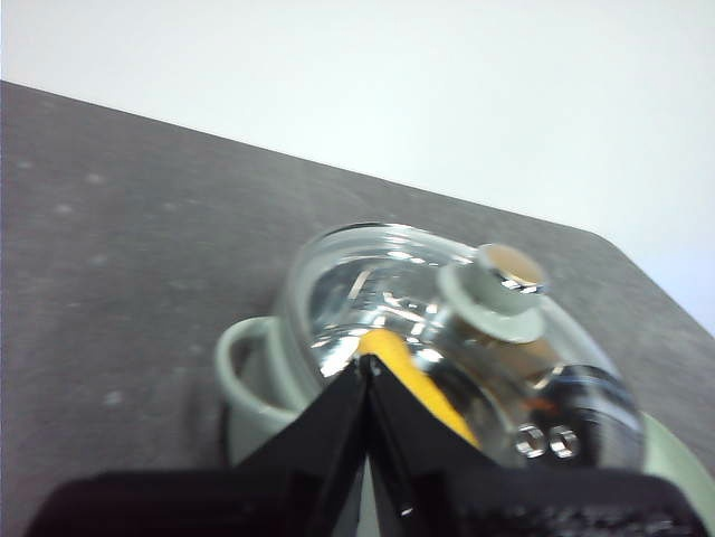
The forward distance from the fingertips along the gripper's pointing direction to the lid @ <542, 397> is 18.4 cm.
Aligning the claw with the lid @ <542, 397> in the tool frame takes 12.2 cm to the right and 13.5 cm down.
